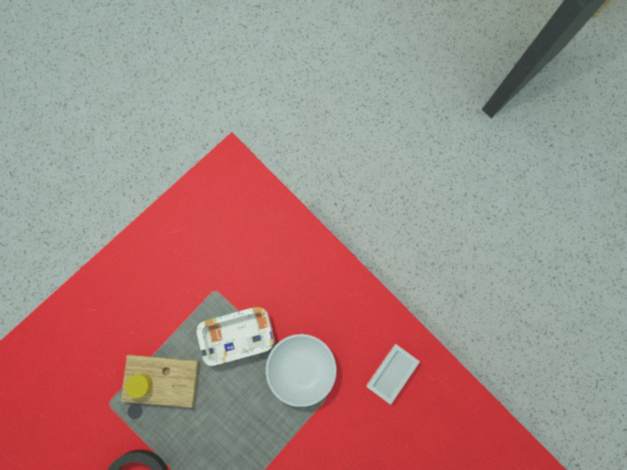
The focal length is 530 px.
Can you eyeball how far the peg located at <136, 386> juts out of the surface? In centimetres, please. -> 2.6
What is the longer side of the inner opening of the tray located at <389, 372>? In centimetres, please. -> 7.3
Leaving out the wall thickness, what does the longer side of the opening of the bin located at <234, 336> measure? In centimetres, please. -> 10.4
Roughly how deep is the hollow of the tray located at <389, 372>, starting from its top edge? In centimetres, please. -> 0.8
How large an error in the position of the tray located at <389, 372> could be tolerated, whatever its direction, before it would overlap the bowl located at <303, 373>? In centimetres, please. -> 5.9
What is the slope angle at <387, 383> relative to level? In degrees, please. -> 0
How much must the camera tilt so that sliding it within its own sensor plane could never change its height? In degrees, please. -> 10
